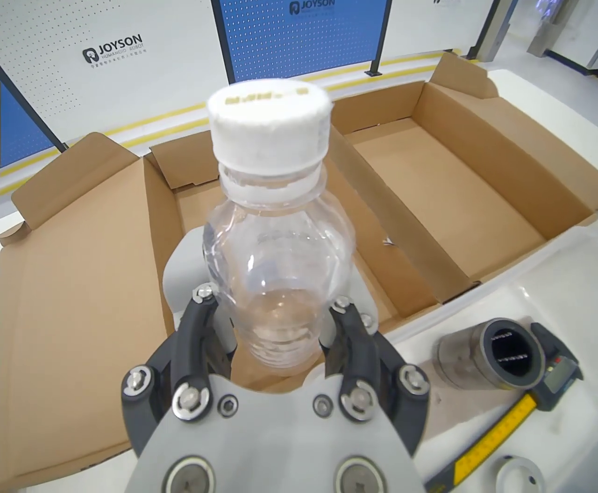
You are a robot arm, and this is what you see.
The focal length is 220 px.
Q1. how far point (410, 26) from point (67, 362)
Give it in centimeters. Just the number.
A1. 344.7

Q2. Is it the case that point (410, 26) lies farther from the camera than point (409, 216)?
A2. yes

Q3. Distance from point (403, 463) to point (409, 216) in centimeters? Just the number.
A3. 22.8

